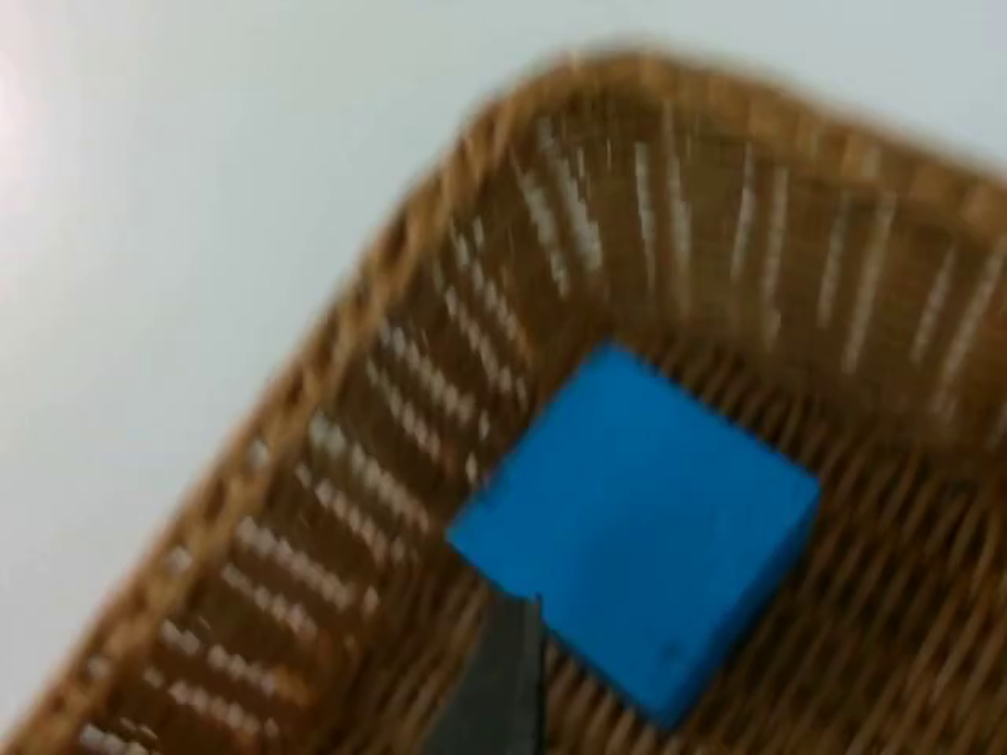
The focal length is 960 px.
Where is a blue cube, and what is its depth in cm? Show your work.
Location: (639, 529)
Edge pixels: (555, 632), (727, 421)
Span in the image = √((727 - 555)² + (632 - 421)²) = 272 px
Actual span ≈ 5.0 cm
Depth = focal length × actual span / span in the image = 960 × 5.0 / 272 = 17.6 cm
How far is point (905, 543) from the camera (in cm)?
21.6
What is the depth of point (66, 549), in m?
0.268
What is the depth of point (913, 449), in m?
0.223
